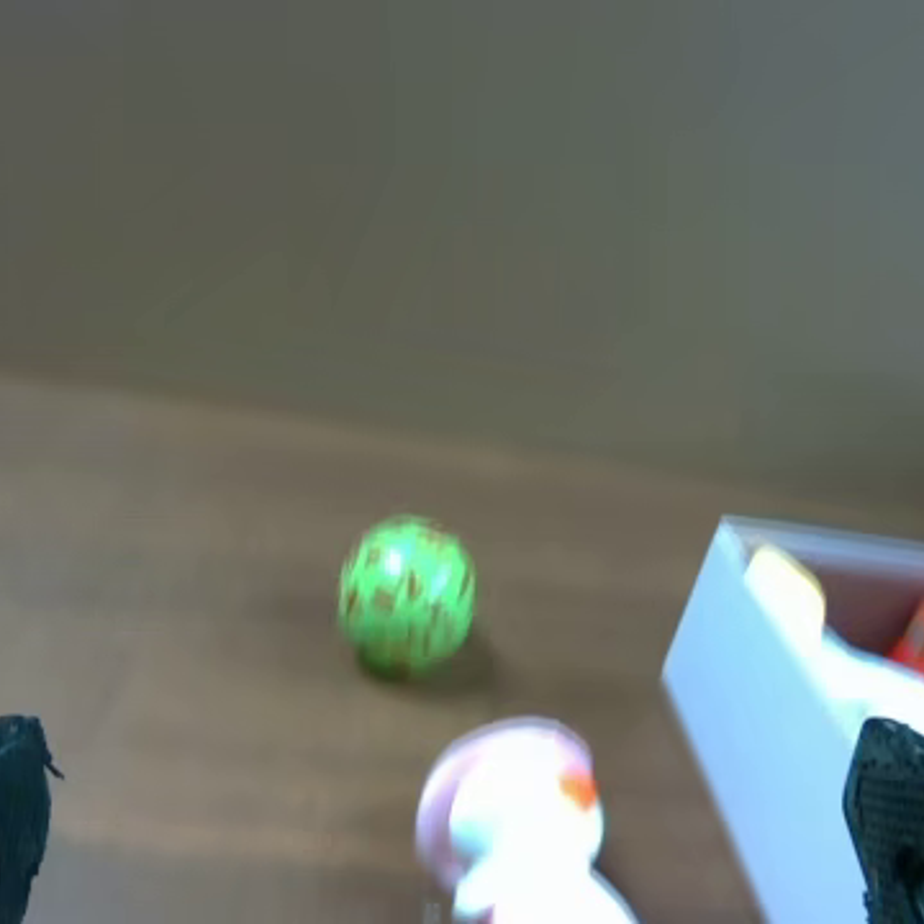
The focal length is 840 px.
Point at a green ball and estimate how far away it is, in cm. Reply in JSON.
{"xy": [409, 568], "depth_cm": 36.8}
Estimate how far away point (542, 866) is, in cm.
25.9
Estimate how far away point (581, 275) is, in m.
0.594
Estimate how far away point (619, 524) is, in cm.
57.4
